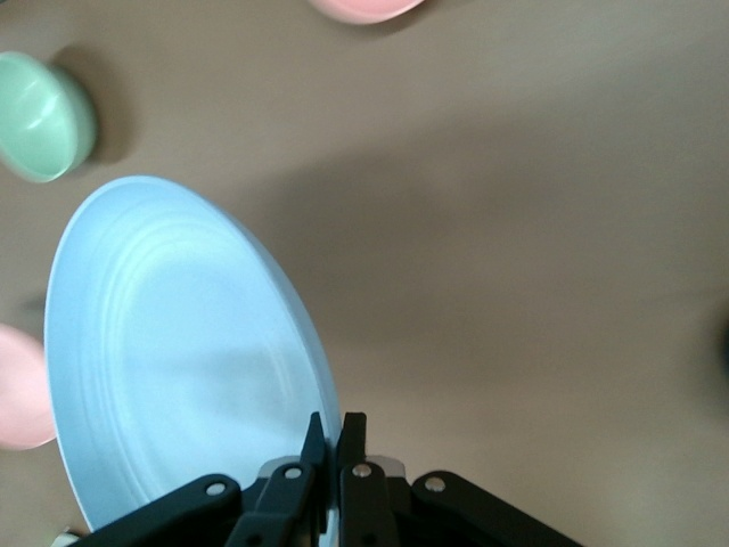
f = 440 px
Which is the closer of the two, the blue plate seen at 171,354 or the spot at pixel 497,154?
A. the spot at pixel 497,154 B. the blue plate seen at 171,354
B

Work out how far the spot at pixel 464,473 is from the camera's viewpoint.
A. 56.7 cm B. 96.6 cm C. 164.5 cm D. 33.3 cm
A

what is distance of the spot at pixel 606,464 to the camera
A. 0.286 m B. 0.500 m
B

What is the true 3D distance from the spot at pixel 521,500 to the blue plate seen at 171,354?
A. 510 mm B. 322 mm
A

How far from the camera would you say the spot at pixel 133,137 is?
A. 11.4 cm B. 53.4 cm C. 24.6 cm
B

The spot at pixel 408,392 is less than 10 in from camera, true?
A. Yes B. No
B

